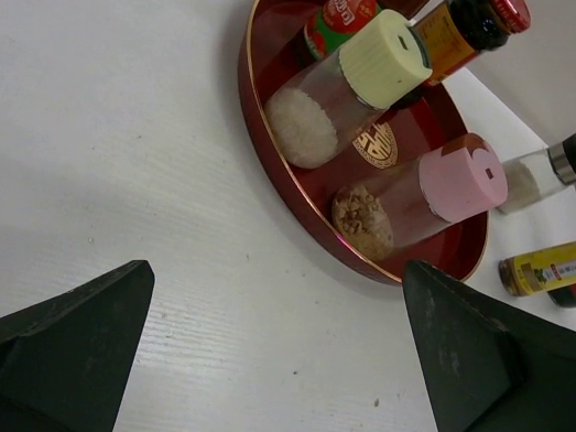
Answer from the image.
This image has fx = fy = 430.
Q: Hey, which is nearer the camera, the point at 122,261 or the point at 423,267?
A: The point at 423,267
Q: What is the depth value of the point at 182,373?
A: 21.1 centimeters
Q: The point at 247,371 or the point at 339,298: which one is nearer the camera?
A: The point at 247,371
